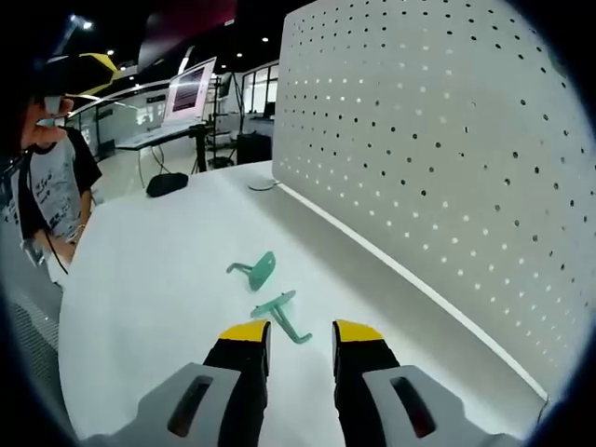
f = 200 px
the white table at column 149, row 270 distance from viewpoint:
175 mm
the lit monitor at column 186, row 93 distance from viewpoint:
496 mm
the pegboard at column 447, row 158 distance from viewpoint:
135 mm
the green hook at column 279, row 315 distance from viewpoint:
155 mm
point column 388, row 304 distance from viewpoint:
177 mm
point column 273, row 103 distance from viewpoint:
2321 mm
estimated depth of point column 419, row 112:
139 mm
